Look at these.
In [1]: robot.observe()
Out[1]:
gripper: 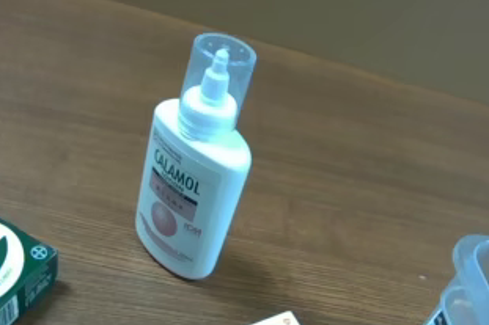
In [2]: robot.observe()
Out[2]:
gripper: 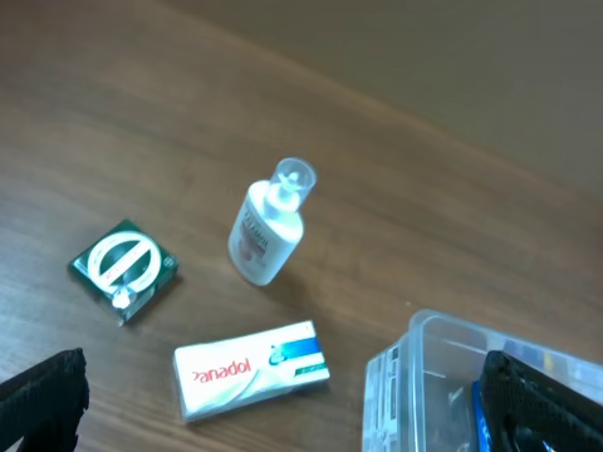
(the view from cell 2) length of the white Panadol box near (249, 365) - 119 millimeters
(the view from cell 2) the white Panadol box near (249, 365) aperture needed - 51 millimeters
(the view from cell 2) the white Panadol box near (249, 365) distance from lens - 317 millimeters
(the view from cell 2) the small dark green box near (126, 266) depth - 333 millimeters
